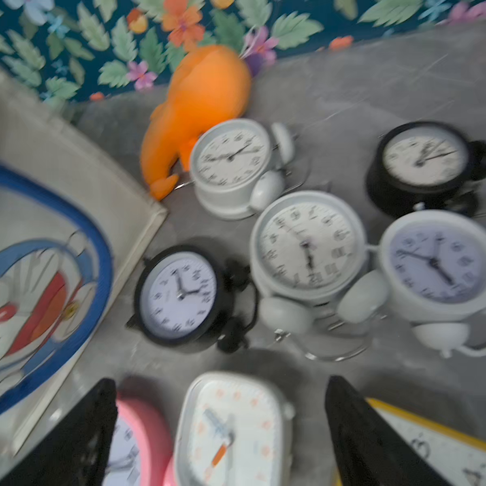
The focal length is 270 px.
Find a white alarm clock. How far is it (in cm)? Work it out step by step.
Pixel: (238, 174)
Endpoints: (233, 219), (247, 119)
Span in the image = √((247 − 233)² + (219 − 119)²) = 101 px
True span ≈ 11.2 cm
Distance = focal length × true span / span in the image = 270 × 11.2 / 101 = 29.9 cm
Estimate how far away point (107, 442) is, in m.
0.094
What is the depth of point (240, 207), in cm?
30.7
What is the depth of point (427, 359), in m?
0.227
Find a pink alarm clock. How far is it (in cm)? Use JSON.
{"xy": [141, 446], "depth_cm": 23.9}
